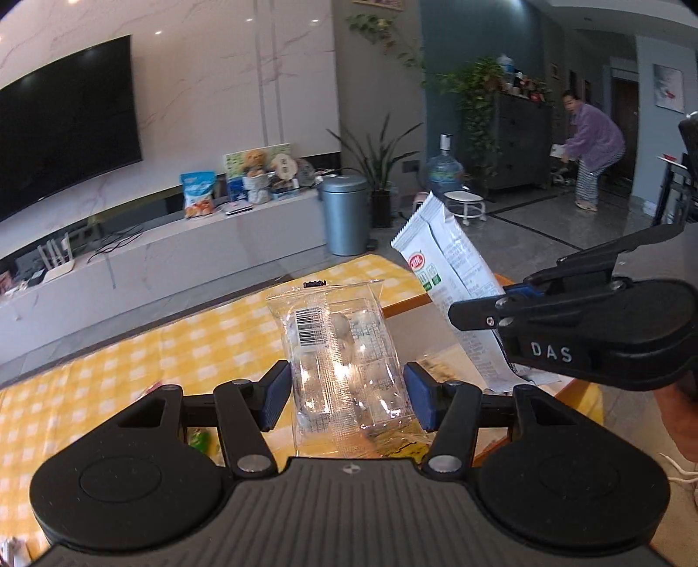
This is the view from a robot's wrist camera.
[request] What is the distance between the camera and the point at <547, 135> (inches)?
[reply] Somewhere near 100.6 in.
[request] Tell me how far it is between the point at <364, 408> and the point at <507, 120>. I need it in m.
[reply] Straight line: 2.824 m.
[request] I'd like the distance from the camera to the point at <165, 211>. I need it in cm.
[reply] 152.1 cm or so.
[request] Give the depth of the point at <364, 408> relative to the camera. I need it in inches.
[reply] It's roughly 5.1 in from the lens.
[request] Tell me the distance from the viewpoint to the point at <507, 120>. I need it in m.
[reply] 2.181 m from the camera.
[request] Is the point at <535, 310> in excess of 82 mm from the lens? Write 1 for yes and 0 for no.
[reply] 1
